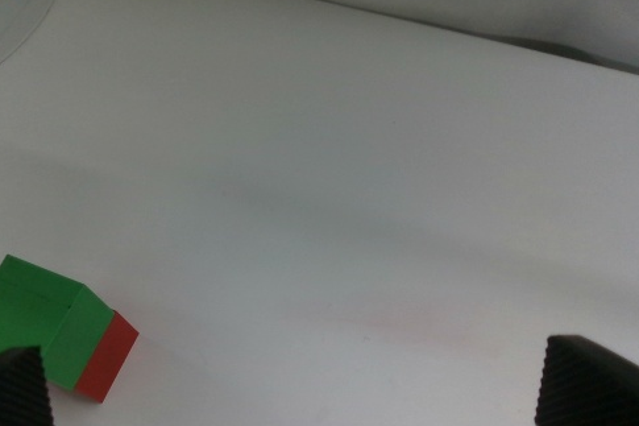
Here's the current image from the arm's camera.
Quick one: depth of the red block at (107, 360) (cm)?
37.3

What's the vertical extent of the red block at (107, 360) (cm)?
4.4

